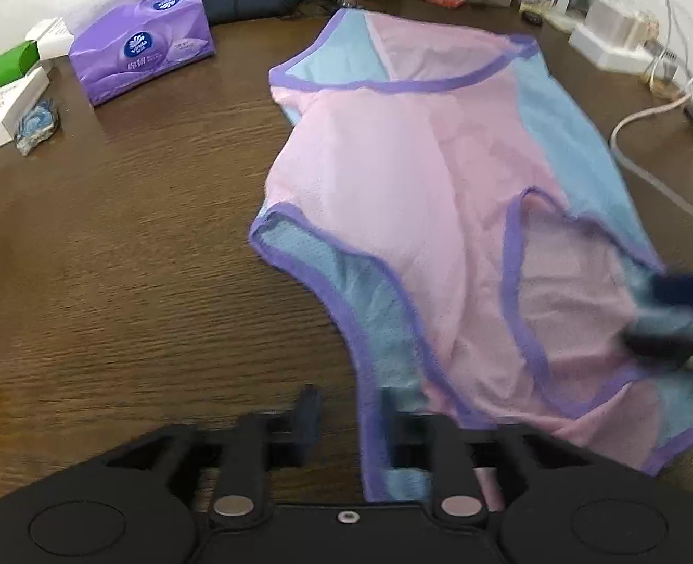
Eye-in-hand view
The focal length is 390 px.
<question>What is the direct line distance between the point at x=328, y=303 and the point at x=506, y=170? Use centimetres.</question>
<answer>15.0 cm</answer>
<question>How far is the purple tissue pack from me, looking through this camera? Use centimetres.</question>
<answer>26.5 cm</answer>
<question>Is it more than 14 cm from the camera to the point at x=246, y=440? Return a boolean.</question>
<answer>false</answer>
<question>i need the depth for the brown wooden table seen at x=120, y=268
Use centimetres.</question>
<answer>20.0 cm</answer>
